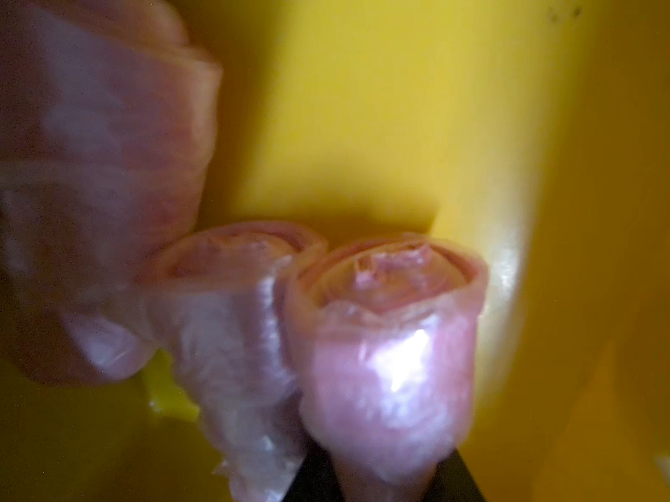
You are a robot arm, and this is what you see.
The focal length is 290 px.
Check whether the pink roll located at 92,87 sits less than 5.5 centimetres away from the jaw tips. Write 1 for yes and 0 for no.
0
